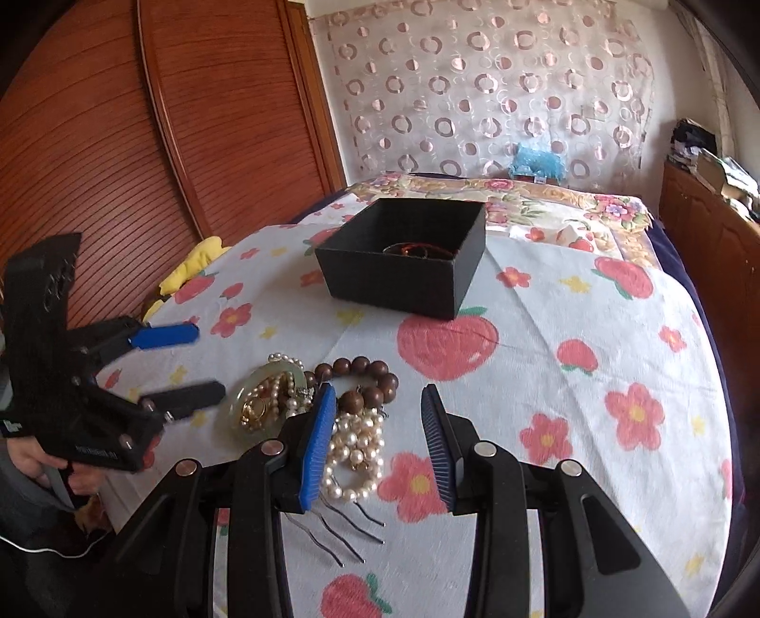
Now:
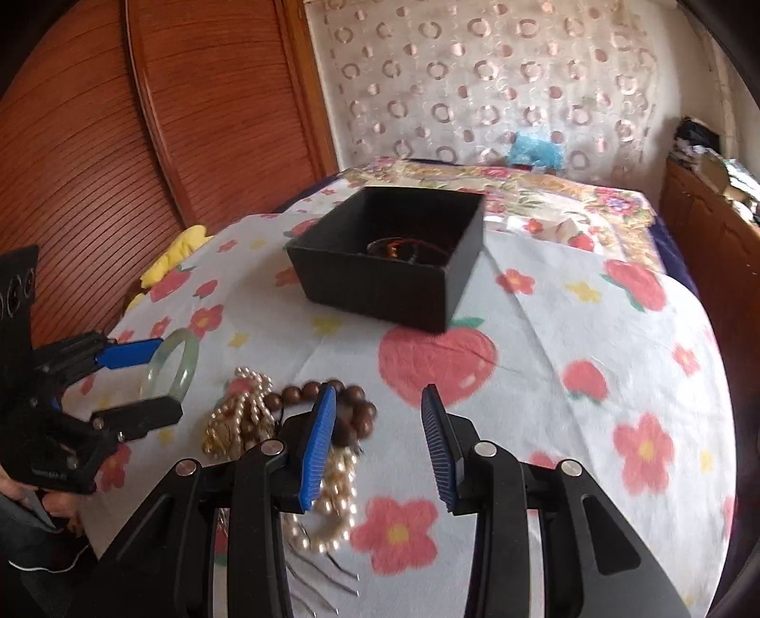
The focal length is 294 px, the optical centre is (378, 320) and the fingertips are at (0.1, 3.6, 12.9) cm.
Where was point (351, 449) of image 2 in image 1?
[377, 410]
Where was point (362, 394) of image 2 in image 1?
[385, 368]
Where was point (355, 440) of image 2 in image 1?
[380, 404]
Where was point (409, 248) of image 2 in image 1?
[420, 251]
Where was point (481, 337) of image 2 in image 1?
[485, 322]
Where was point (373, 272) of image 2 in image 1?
[390, 269]
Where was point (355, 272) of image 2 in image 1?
[374, 270]
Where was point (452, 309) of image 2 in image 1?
[459, 300]
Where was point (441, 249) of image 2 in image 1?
[448, 251]
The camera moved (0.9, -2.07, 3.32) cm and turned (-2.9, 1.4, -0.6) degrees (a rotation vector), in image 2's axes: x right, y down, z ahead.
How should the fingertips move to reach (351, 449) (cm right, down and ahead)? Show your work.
Same point in image 1: (377, 410)
Lens distortion: too large to triangulate
Depth by eye ≈ 13.9 cm
Right of the camera ≈ -1.4 cm
Down from the camera ≈ 6.5 cm
From the fingertips = (right, down, depth) − fingertips = (-1.4, 6.5, 13.9) − (0.1, 3.6, 12.9) = (-1.5, 2.9, 1.0) cm
If I closed now, would that point be between the fingertips? no
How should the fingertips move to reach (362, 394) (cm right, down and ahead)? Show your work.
Same point in image 1: (385, 368)
Lens distortion: small
Without the rotation = (385, 368) rotated by (2.9, -1.4, 0.6) degrees = (377, 353)
Parallax in y = 353 − 394 = -41 px
Pixels from centre = 353 − 320 = 33 px
Depth = (focal length × move down − pixels from centre × move ahead) ÷ parallax = (294 × (-2.07) − 33 × 3.32) ÷ (-41) = (-608.58 − 109.56) ÷ (-41) = -718.14 ÷ (-41) = 17.5 cm
Right of the camera = (x − centre x) × depth ÷ focal length = (362 − 378) × 17.5 ÷ 294 = -1.0 cm
Down from the camera = (y − centre y) × depth ÷ focal length = (394 − 320) × 17.5 ÷ 294 = 4.4 cm
From the fingertips = (right, down, depth) − fingertips = (-1.0, 4.4, 17.5) − (0.1, 3.6, 12.9) = (-1.1, 0.8, 4.6) cm
If I closed now, would that point be between the fingertips? no
